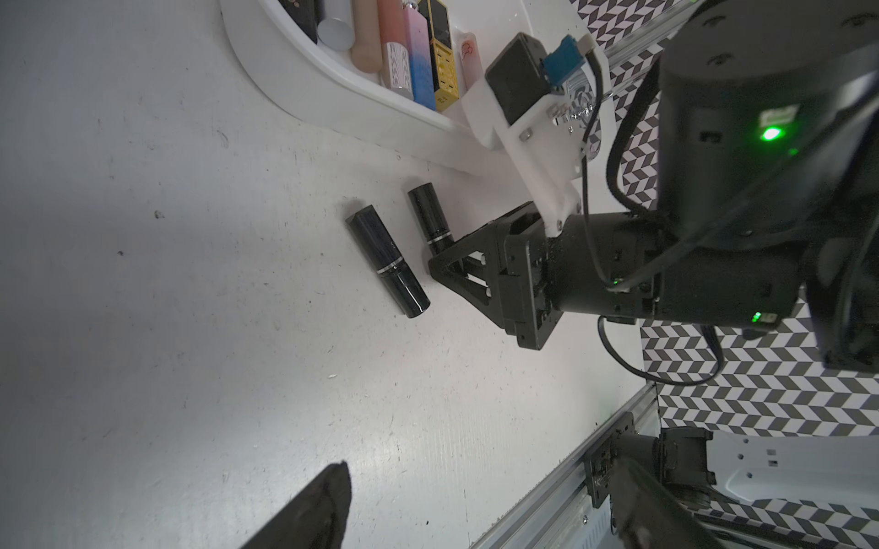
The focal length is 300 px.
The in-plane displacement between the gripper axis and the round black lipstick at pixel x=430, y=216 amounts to 1.1 in to the left and 1.2 in up.
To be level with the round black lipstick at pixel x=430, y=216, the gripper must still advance 7.2 in.
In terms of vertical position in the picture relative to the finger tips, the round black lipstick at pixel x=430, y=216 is further up.
